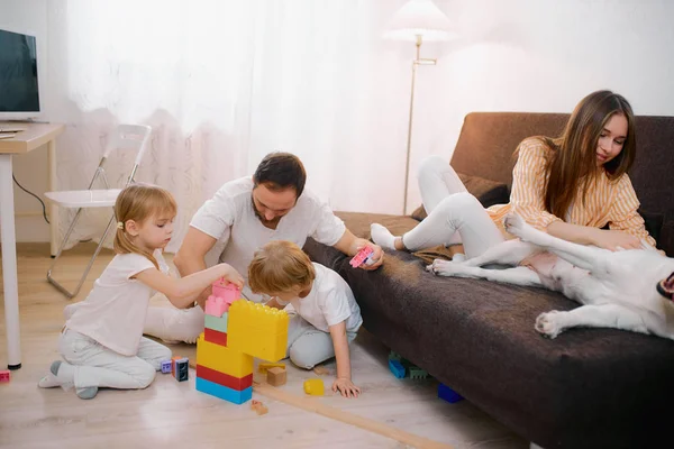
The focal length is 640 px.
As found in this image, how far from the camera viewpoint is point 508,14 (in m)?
3.40

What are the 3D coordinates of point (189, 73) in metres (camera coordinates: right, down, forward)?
(-0.81, -0.83, 3.52)

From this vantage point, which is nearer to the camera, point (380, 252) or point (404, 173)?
point (380, 252)

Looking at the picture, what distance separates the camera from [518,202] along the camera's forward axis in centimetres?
205

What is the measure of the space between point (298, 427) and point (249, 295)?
62 cm

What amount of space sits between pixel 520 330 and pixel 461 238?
662 millimetres

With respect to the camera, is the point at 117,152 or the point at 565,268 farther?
the point at 117,152

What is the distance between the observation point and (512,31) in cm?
336

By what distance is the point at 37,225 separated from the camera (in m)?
3.67

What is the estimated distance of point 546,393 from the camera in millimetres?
1383

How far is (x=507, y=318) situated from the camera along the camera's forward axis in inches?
62.6

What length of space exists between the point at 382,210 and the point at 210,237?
81.0 inches

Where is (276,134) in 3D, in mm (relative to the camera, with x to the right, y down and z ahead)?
(-349, -526, 3729)

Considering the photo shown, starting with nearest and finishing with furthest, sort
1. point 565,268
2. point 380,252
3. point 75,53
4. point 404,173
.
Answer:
point 565,268, point 380,252, point 75,53, point 404,173

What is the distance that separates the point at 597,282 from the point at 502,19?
216 centimetres

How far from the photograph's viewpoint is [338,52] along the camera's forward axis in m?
3.73

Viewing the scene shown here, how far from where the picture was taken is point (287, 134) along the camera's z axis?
12.3 ft

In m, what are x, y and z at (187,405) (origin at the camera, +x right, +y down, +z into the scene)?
(-0.43, 0.52, 1.85)

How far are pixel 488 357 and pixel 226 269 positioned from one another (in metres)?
0.78

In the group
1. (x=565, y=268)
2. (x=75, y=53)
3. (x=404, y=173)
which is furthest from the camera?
(x=404, y=173)

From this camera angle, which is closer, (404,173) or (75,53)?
(75,53)

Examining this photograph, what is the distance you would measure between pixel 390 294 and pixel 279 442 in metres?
0.59

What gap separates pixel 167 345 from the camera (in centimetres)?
232
